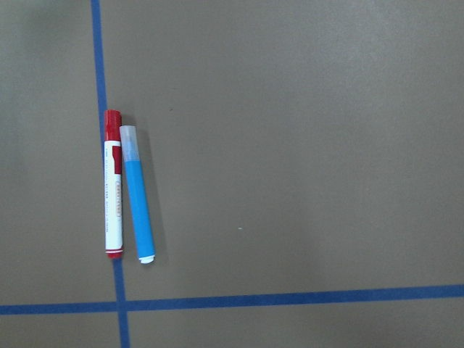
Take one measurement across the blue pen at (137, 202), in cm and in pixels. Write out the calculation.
Real size: about 13.3 cm
Endpoints: (125, 125), (148, 263)
Apparent size = sqrt((148 - 125)^2 + (263 - 125)^2) = 140 px
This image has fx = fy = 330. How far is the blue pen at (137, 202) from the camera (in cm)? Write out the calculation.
Depth = focal length * real size / apparent size = 330 * 13.3 / 140 = 31.4 cm
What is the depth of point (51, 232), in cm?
34.8
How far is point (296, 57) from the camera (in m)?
0.306
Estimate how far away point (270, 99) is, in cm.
30.8
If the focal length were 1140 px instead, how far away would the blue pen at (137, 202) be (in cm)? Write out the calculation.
Depth = focal length * real size / apparent size = 1140 * 13.3 / 140 = 108.3 cm
